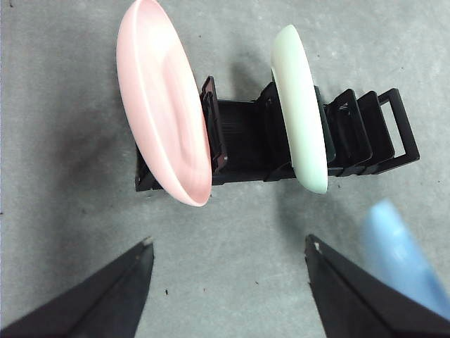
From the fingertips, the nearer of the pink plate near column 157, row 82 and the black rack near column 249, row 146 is the pink plate.
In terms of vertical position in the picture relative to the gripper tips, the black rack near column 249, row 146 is further up.
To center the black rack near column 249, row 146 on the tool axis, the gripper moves 2.5 cm right and 5.2 cm down.
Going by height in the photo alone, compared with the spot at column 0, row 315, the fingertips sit higher.
